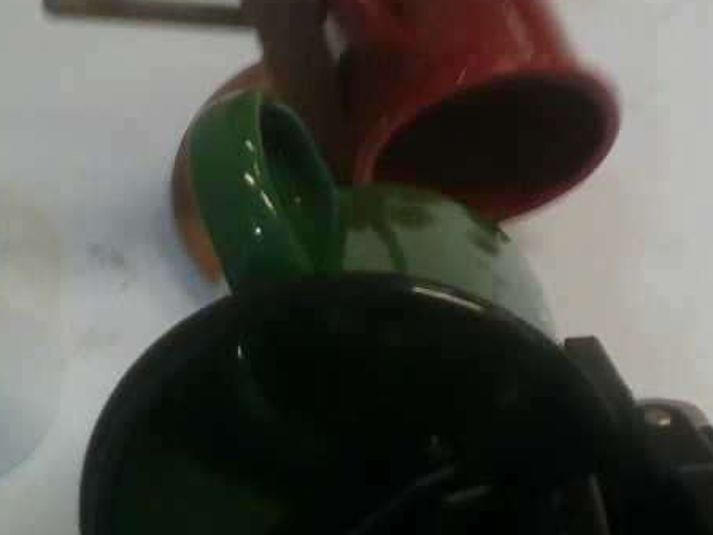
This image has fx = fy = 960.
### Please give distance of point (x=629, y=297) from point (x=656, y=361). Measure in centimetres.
3

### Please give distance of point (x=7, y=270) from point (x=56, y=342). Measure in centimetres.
5

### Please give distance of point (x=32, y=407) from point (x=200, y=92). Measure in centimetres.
17

